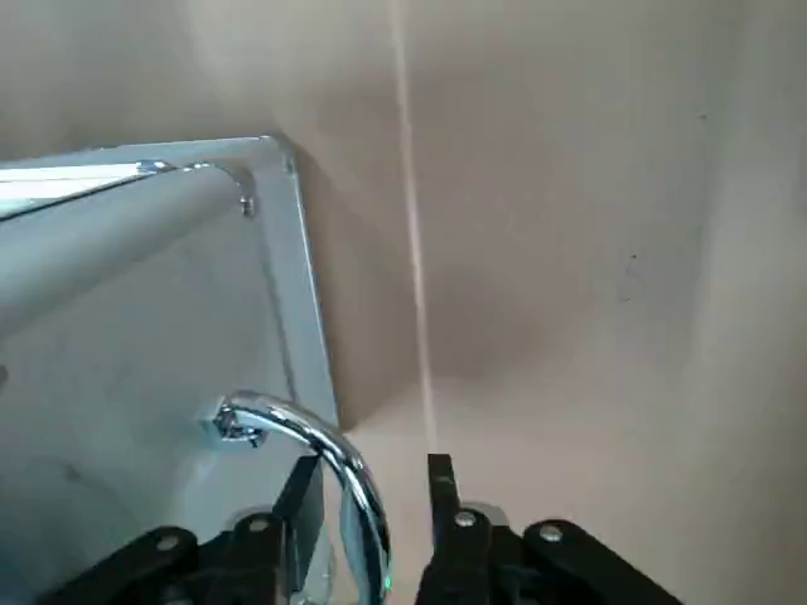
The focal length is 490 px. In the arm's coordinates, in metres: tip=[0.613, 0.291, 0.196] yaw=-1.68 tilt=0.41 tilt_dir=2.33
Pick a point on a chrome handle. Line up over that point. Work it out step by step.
Chrome handle: pixel (338, 458)
Going straight down, the gripper lands at: (470, 273)
Offset right in the picture ≈ -0.013 m
Offset up in the picture ≈ 0.007 m (measured in the arm's xy plane; from this camera angle, the point appears below the landing spot)
Picture right, in the arm's axes = (cos(yaw), sin(yaw)) = (cos(-1.68), sin(-1.68)) = (-0.109, -0.994)
Picture up, in the arm's axes = (-sin(yaw), cos(yaw)) = (0.994, -0.109)
Move = offset right × picture right + offset up × picture up = -0.013 × (-0.109, -0.994) + 0.007 × (0.994, -0.109) = (0.008, 0.012) m
New position = tip + move = (0.613, 0.291) + (0.008, 0.012) = (0.621, 0.303) m
Distance to move = √(0.008² + 0.012²) = 0.014 m
Lined up before moving (within 0.02 m)? 0.014 < 0.02, so yes
